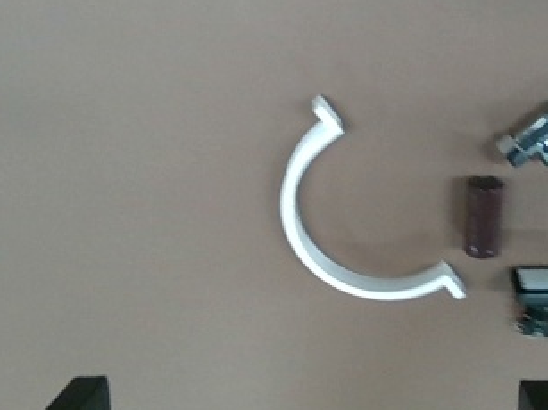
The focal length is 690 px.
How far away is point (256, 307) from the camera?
2.009ft

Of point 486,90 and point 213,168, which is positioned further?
point 213,168

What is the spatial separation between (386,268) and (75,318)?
27.7 cm

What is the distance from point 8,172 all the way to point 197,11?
21.0 cm

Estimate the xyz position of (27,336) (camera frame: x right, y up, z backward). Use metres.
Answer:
(-0.217, -0.115, -0.654)

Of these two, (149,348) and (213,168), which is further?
(149,348)

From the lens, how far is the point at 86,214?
23.43 inches

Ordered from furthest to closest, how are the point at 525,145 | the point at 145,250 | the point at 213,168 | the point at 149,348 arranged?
the point at 149,348 → the point at 145,250 → the point at 213,168 → the point at 525,145

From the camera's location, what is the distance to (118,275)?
61.6 centimetres

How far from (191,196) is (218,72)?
0.11 m

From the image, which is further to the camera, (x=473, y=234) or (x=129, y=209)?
(x=129, y=209)

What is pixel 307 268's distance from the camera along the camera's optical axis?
59.0cm

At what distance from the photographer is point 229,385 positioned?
65.0 centimetres

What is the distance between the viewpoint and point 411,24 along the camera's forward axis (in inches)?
19.49

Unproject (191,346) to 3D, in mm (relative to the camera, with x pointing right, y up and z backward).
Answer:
(-71, -125, -637)

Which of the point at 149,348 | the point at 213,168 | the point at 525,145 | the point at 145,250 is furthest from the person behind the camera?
the point at 149,348

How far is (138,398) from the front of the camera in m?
0.67

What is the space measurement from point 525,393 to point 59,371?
23.19 inches

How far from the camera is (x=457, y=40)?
495 millimetres

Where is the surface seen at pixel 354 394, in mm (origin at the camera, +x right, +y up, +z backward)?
(74, -172, -638)

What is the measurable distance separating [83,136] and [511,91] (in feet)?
1.10

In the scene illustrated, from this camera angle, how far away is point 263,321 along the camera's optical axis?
2.026 ft

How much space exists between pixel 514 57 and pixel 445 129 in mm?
75
